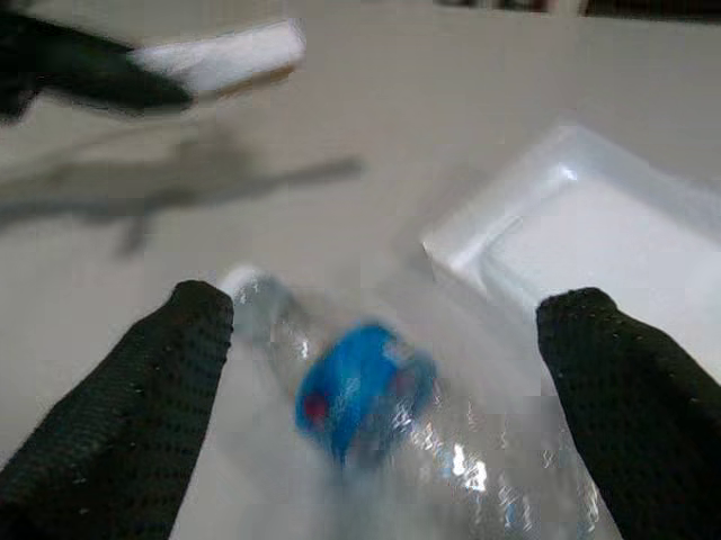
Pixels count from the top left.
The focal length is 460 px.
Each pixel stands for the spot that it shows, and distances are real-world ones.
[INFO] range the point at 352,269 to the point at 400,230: 1.6 inches.
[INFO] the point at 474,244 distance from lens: 7.8 inches.
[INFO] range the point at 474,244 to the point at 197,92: 6.2 inches.
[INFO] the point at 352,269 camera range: 9.1 inches.
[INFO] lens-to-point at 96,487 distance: 2.2 inches.
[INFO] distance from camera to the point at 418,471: 6.4 inches.
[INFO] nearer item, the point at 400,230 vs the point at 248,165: The point at 400,230.
